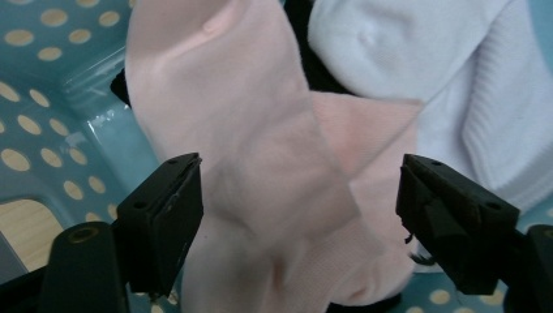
[request] Which one is farther, camera-wise: the spot at column 300, row 59 or the spot at column 22, row 196?
[reply] Of the pair the spot at column 300, row 59 and the spot at column 22, row 196, the one farther out is the spot at column 300, row 59.
[request] Find a white sock. Give the pixel, then the depth in centimetres.
[reply] column 442, row 78, 13.3 cm
[request] Can you see whether the spot at column 487, row 249 or the spot at column 380, row 171 is farther from the camera?
[reply] In terms of distance to the camera, between the spot at column 487, row 249 and the spot at column 380, row 171 the larger belongs to the spot at column 380, row 171.
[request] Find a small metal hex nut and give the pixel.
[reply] I don't see a small metal hex nut.
